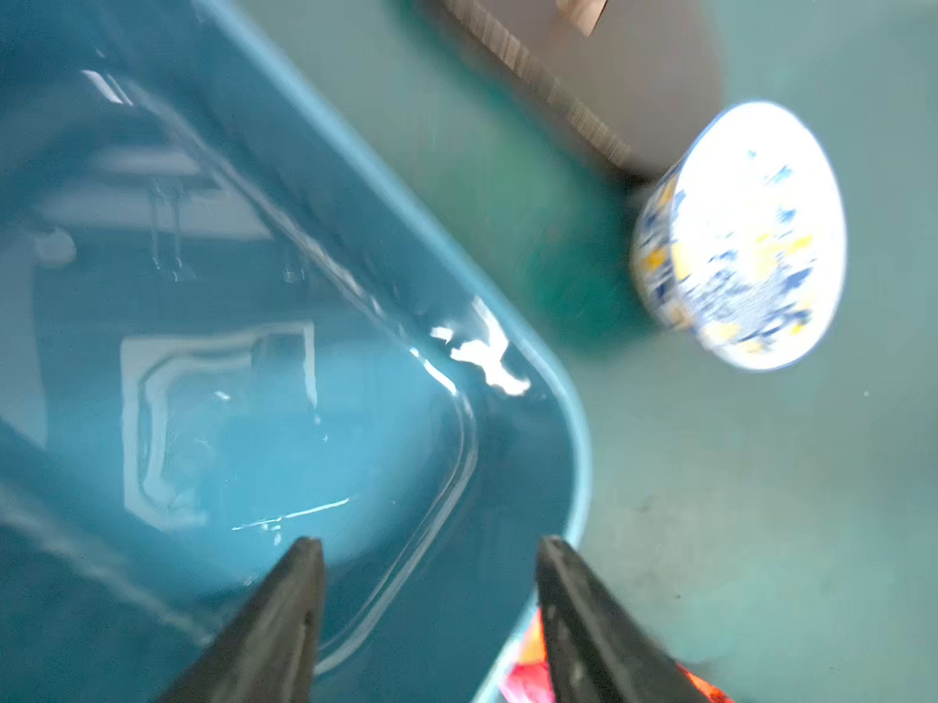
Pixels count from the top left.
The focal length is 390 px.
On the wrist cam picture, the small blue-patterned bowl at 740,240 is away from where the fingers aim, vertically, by 1.4in up.
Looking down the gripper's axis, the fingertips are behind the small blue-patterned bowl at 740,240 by 6.4in.
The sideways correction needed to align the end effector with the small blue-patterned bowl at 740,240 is 6.9in to the right.
